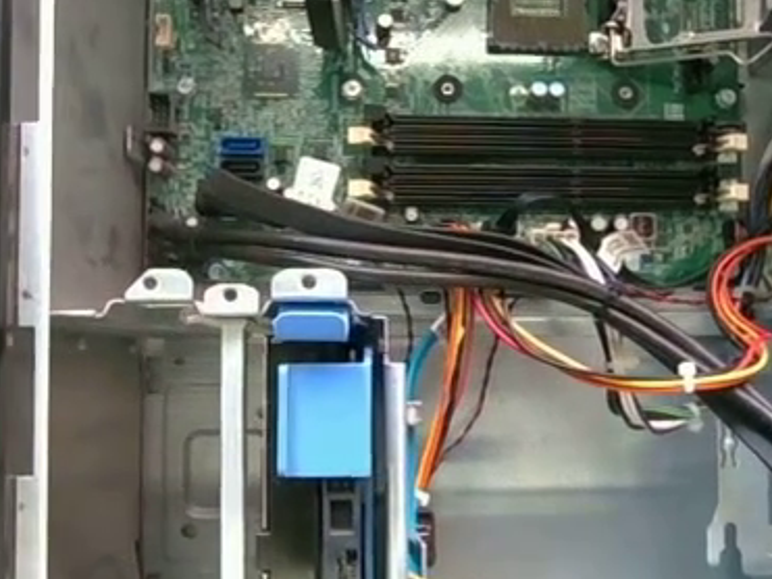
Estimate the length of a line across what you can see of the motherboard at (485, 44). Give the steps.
True size ~ 23.5 cm
Edge pixels: (152, 33), (738, 54)
Size in the image = sqrt((738 - 152)**2 + (54 - 33)**2) = 586 px
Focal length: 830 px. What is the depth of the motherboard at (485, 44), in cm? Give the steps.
Distance from the camera = focal length * true size / size in the image = 830 * 23.5 / 586 = 33.3 cm
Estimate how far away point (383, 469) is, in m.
0.201
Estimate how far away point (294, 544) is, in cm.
19.4
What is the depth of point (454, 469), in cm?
35.1
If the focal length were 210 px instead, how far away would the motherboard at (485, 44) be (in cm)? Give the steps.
Distance from the camera = focal length * true size / size in the image = 210 * 23.5 / 586 = 8.4 cm
